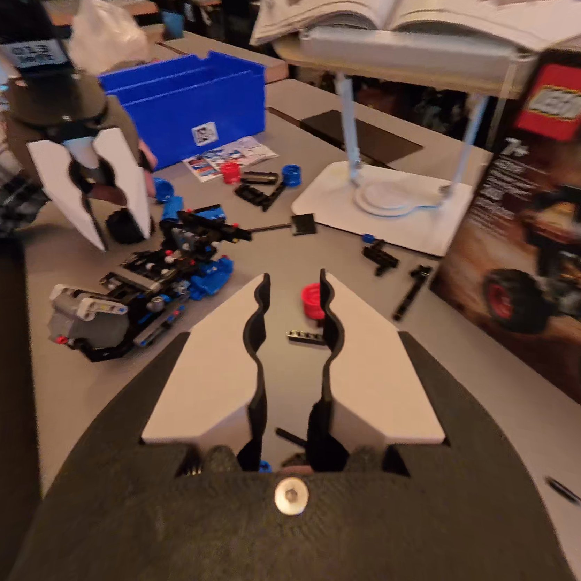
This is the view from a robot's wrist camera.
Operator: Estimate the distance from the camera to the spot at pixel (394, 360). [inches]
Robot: Roughly 3.2 inches
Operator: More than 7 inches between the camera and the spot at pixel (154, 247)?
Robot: Yes
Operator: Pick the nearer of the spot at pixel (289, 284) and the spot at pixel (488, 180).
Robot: The spot at pixel (488, 180)
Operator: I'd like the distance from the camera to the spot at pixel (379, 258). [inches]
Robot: Roughly 12.5 inches
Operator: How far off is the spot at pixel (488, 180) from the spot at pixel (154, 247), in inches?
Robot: Roughly 14.1 inches
